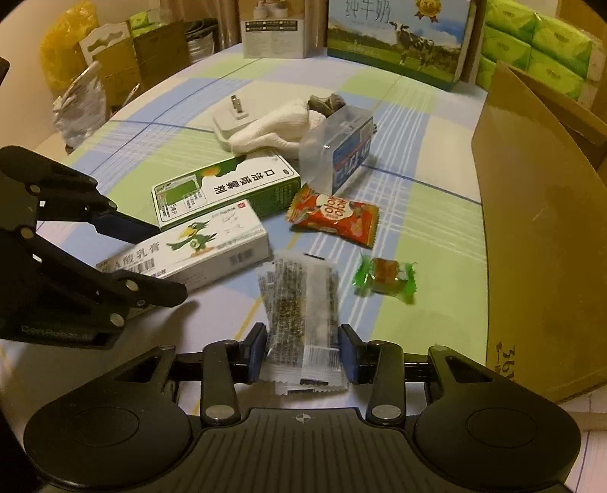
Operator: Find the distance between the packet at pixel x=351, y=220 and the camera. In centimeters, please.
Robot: 21.0 cm
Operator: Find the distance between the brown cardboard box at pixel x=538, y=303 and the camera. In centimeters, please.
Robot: 11.2 cm
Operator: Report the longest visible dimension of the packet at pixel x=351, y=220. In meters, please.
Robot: 0.068 m
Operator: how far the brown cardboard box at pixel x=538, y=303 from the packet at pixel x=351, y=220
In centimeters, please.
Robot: 14.4 cm
